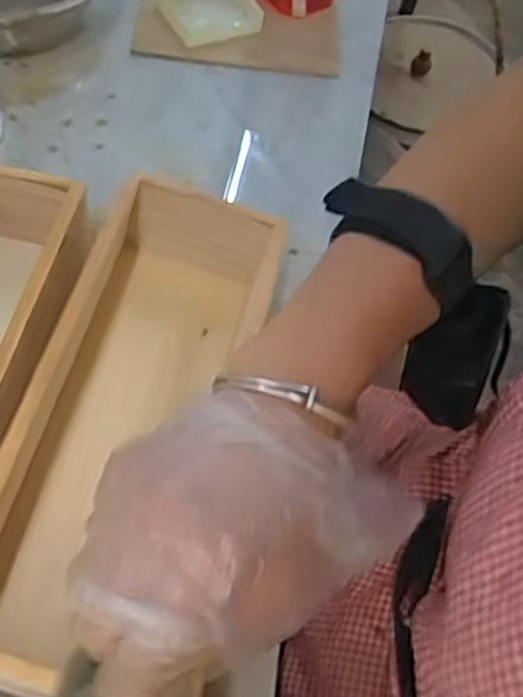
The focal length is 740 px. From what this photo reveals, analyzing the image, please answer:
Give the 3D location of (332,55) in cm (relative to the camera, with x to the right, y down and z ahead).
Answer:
(6.2, -25.8, 63.4)

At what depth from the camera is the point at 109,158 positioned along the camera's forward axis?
53.8cm

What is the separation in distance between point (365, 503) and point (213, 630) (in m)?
0.06

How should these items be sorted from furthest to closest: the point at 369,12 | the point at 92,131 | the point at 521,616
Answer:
the point at 369,12 → the point at 92,131 → the point at 521,616

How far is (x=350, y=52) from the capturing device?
651mm

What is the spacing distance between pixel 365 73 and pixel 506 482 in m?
0.47

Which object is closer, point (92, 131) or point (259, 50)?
point (92, 131)

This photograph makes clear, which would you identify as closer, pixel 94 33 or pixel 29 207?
pixel 29 207

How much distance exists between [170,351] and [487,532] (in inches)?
9.17

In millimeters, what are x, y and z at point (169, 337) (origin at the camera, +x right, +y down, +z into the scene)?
(-57, -7, 451)

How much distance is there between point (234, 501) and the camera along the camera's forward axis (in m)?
0.25

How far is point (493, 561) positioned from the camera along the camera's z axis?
262 mm

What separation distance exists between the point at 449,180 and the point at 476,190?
1.3 centimetres

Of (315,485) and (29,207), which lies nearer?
(315,485)

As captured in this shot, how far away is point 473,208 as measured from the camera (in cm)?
36.0

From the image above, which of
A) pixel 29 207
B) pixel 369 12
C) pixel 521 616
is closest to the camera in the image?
pixel 521 616

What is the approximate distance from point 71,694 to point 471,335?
20.9 centimetres

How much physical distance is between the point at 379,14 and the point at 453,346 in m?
0.48

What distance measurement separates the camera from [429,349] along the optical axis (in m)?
0.33

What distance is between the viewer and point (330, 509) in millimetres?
248

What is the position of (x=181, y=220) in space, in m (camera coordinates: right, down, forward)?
(-0.047, -0.076, 0.422)

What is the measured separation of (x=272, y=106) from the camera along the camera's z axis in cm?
59.2

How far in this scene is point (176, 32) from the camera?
2.040 ft
